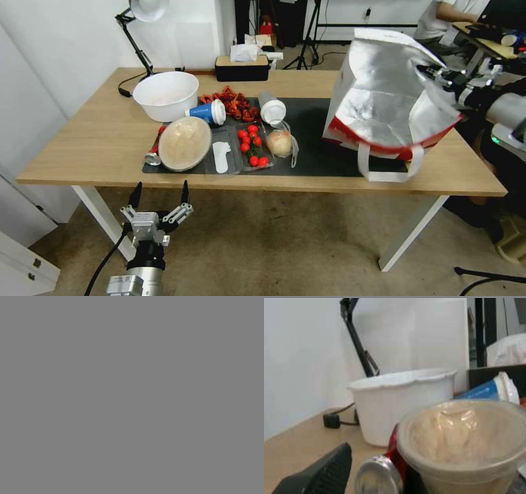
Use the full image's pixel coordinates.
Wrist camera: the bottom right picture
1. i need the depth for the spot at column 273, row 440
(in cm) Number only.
63.6
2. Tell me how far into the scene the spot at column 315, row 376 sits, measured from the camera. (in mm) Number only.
926
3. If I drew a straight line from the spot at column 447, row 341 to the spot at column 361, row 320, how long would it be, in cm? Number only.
29.0
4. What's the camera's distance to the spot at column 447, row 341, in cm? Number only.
75.4
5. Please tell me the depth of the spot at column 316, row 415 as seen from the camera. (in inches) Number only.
33.6
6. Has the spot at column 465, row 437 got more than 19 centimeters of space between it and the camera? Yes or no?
Yes
